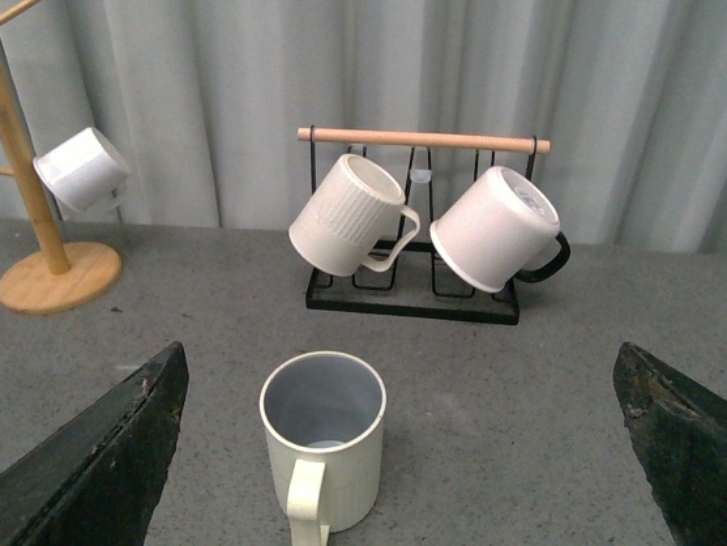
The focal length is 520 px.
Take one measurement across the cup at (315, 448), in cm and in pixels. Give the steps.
True span ~ 7.1 cm
Opposite edges: (268, 448), (381, 448)
Apparent span = 381 - 268 = 113 px
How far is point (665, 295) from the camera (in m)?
0.58
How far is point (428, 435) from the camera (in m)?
0.42
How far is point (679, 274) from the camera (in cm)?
62.0
